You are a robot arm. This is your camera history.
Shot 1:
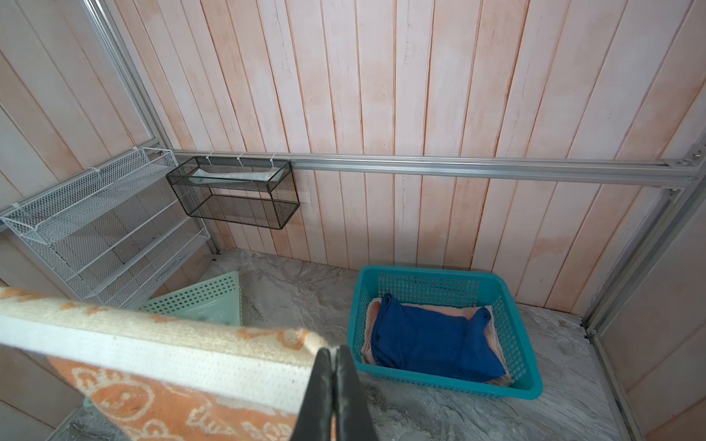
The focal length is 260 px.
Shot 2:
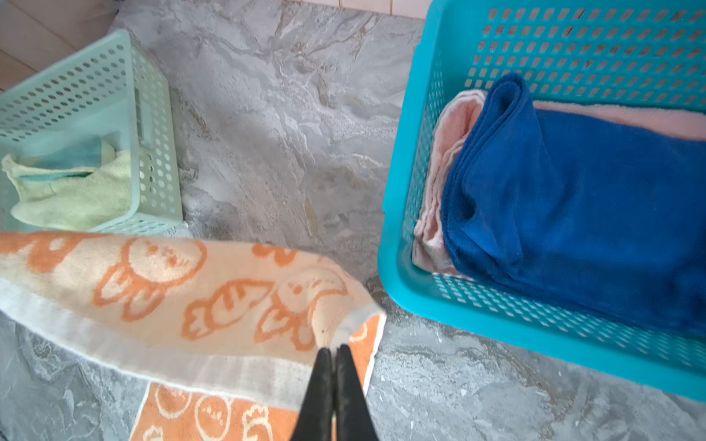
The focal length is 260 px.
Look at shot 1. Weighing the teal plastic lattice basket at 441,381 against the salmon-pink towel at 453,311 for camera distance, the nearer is the teal plastic lattice basket.
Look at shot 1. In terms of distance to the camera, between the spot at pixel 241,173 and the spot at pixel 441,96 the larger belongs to the spot at pixel 241,173.
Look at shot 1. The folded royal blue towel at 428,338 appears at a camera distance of 0.630 metres.
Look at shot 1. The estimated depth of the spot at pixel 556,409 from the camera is 0.550 metres.
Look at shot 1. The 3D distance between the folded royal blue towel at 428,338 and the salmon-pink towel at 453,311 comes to 0.105 metres.
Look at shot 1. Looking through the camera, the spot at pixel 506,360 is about 0.571 metres away.
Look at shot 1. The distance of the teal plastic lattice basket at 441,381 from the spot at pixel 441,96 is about 0.508 metres.
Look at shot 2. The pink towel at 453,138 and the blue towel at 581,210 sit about 0.124 metres from each other.
